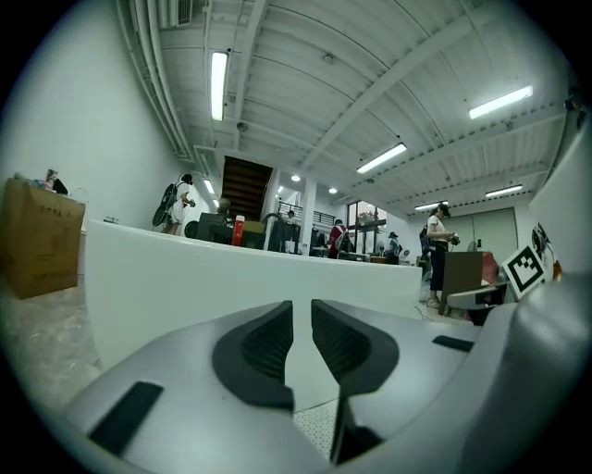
(1) I'd like the distance from the camera to the tub wall at (185, 287). Answer in a sentence.
Solution: In camera coordinates, the tub wall at (185, 287) has a depth of 0.8 ft.
(2) I'd like the distance from the camera to the surface at (344, 214). Answer in a sentence.
Solution: In camera coordinates, the surface at (344, 214) has a depth of 17.7 ft.
(3) I'd like the distance from the camera to the surface at (335, 180). Answer in a sentence.
Solution: In camera coordinates, the surface at (335, 180) has a depth of 12.6 ft.
